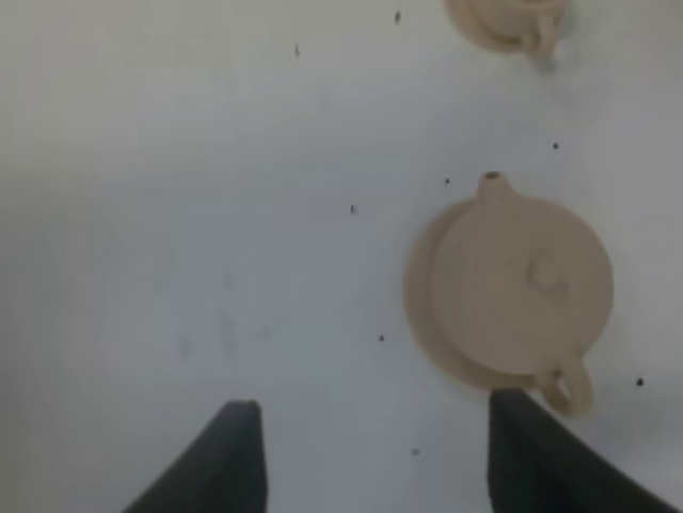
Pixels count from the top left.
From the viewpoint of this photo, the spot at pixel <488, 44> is 0.405 m away.
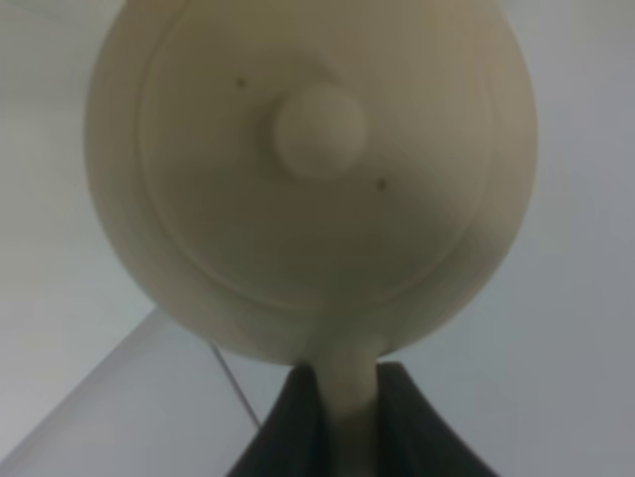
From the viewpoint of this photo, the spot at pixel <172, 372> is 0.373 m away.
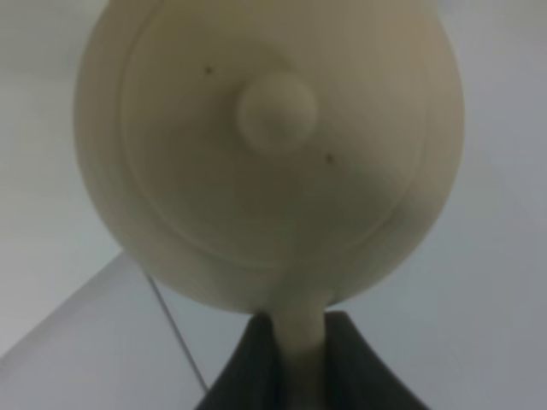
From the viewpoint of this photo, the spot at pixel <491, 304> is 0.317 m away.
